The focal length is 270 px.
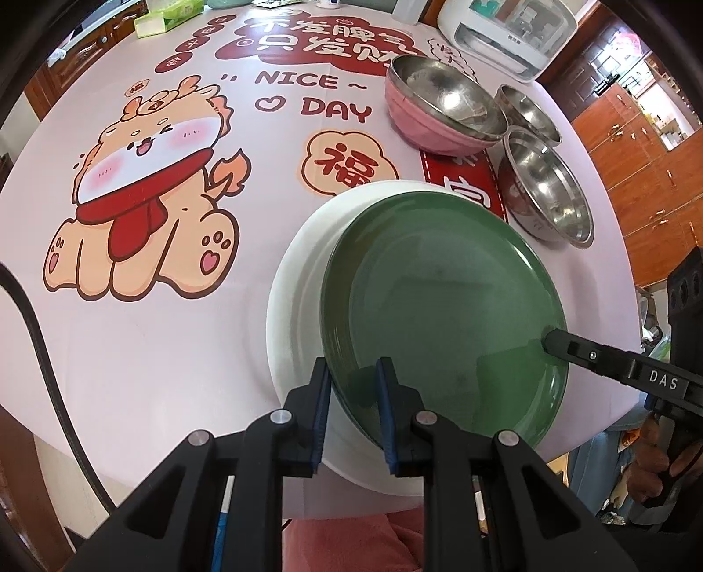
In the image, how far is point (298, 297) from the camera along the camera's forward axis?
151mm

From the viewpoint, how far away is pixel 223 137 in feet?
0.611

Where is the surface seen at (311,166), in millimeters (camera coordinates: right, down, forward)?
(-31, -105, 196)

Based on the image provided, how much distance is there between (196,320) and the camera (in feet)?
0.498

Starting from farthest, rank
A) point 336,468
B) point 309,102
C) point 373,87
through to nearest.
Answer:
1. point 373,87
2. point 309,102
3. point 336,468

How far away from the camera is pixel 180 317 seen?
14.9 centimetres

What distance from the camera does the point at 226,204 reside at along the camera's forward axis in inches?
6.83

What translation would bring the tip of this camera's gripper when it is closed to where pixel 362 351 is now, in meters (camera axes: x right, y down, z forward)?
(0.006, -0.009, 0.001)

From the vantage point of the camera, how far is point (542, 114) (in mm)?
249

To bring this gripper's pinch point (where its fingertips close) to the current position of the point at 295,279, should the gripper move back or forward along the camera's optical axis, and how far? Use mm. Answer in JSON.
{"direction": "forward", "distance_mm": 21}

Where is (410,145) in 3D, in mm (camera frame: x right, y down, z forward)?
(58, -147, 226)

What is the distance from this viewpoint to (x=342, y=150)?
0.207m

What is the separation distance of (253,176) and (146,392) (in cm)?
17.4

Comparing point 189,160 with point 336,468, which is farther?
point 189,160

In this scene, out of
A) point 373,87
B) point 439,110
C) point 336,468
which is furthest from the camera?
point 373,87

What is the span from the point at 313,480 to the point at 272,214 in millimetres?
182

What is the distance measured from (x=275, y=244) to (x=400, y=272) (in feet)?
0.278

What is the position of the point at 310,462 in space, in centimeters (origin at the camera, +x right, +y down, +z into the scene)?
(-1.1, 4.6, 6.5)

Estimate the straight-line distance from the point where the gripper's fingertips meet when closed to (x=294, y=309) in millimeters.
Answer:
45

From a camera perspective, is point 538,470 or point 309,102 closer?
point 538,470

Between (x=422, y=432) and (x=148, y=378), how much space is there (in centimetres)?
16.6

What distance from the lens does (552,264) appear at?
237 mm

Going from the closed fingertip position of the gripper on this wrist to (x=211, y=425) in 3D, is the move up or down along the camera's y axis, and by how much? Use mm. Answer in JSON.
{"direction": "down", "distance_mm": 44}

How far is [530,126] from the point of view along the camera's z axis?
21.8 centimetres

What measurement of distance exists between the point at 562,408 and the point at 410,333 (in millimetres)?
217

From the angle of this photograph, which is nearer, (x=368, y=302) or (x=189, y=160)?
(x=368, y=302)

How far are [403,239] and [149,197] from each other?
0.197 meters
